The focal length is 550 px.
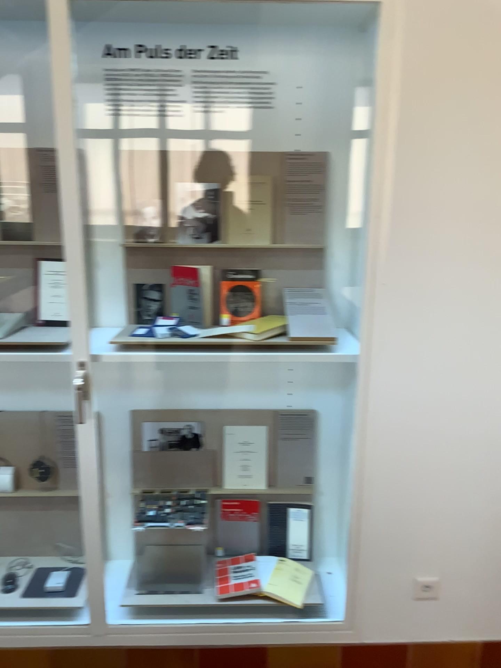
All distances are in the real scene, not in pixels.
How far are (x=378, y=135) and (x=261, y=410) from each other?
108 centimetres

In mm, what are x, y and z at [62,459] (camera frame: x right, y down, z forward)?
(-718, 510, 2129)

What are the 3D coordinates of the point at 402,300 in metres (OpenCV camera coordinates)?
(0.45, -0.08, 1.65)

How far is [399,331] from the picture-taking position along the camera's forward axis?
5.50 feet

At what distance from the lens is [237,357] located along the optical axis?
1.92 m

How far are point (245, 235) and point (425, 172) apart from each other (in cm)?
65

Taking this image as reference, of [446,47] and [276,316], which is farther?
[276,316]

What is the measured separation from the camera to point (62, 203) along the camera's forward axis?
186 centimetres

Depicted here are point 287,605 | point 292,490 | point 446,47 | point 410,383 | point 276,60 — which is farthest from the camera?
point 292,490

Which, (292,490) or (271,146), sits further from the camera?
(292,490)

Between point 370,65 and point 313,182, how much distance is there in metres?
0.40

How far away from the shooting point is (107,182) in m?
1.92

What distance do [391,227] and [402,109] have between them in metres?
0.32

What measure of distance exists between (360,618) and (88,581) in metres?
0.93

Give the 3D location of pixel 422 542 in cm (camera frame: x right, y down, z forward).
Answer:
(58, 72, 185)

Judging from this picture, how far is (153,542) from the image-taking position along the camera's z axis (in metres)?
2.25

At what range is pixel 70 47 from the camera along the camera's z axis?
5.93 ft

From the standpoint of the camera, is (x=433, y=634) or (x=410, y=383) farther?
(x=433, y=634)

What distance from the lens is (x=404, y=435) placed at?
1757 millimetres

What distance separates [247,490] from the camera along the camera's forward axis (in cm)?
215

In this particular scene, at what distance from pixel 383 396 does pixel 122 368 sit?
970 millimetres

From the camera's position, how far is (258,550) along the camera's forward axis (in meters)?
2.20

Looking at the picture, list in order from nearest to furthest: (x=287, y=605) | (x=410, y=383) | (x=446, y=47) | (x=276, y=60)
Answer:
(x=446, y=47) < (x=410, y=383) < (x=276, y=60) < (x=287, y=605)
